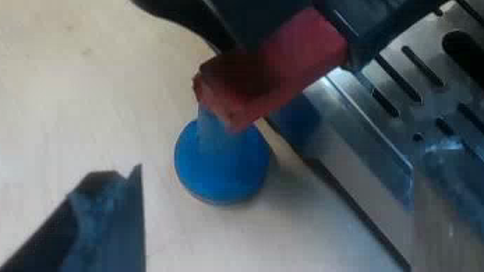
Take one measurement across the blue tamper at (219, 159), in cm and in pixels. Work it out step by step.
Physical size ≈ 5.0 cm
Endpoints: (177, 143), (265, 177)
Size in the image = √((265 - 177)² + (177 - 143)²) = 94 px
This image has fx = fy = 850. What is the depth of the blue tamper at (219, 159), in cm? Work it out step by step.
Distance = focal length × physical size / size in the image = 850 × 5.0 / 94 = 45.2 cm
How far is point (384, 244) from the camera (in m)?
0.44
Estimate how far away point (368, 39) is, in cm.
28.0
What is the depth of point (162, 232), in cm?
44.0
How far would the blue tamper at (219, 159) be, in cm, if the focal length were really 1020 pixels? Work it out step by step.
Distance = focal length × physical size / size in the image = 1020 × 5.0 / 94 = 54.3 cm
